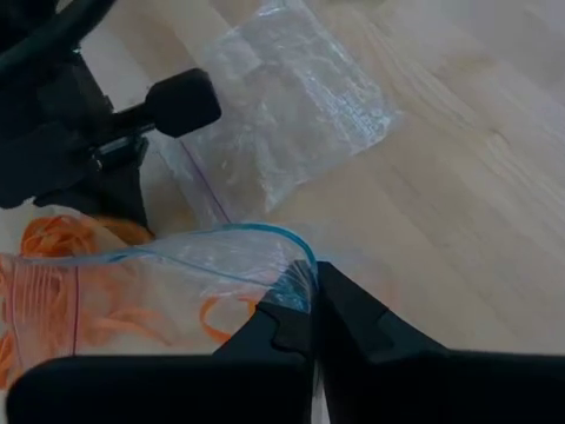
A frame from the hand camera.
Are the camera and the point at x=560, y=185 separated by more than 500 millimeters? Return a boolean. false
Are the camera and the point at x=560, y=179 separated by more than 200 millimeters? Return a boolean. true
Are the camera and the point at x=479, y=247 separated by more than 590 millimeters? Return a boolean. false
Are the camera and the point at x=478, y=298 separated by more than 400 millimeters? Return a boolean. false
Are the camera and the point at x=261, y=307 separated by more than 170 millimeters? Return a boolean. false
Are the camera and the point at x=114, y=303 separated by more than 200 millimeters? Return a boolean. true
